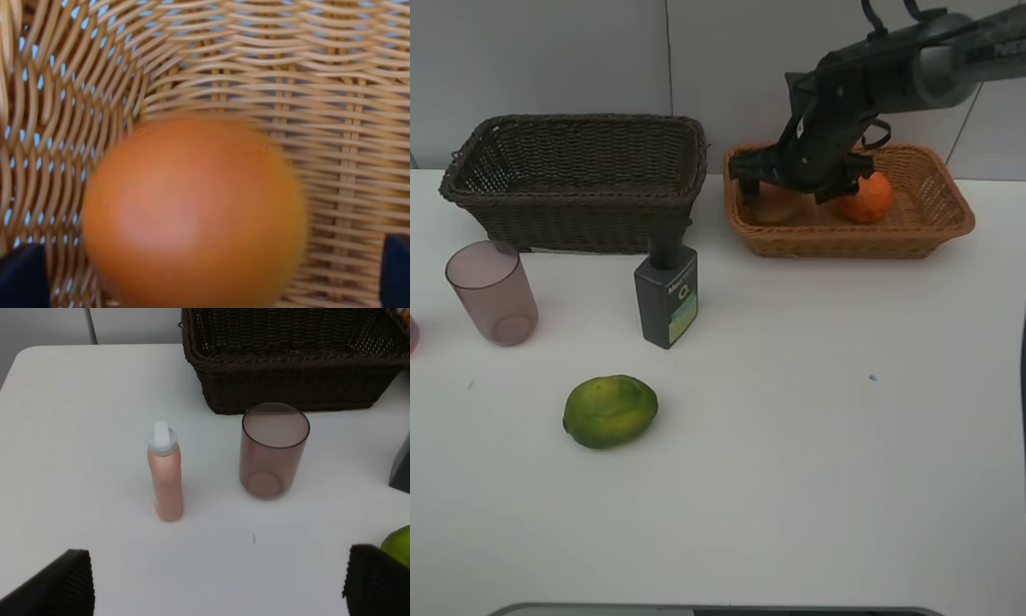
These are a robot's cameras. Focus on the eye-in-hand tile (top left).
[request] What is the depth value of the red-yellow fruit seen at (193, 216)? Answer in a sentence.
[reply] The distance between the lens and the red-yellow fruit seen at (193, 216) is 12.3 cm.
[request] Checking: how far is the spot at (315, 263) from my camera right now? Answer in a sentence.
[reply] The range from the camera to the spot at (315, 263) is 16.2 cm.
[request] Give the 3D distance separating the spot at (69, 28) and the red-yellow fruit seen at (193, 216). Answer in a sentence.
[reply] distance from the spot at (69, 28) to the red-yellow fruit seen at (193, 216) is roughly 7.0 cm
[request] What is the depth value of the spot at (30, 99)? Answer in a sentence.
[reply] The depth of the spot at (30, 99) is 12.7 cm.
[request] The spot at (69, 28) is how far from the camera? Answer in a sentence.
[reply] Along the camera's viewing axis, the spot at (69, 28) is 13.7 cm out.
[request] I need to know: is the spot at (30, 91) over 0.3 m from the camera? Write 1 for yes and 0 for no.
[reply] 0
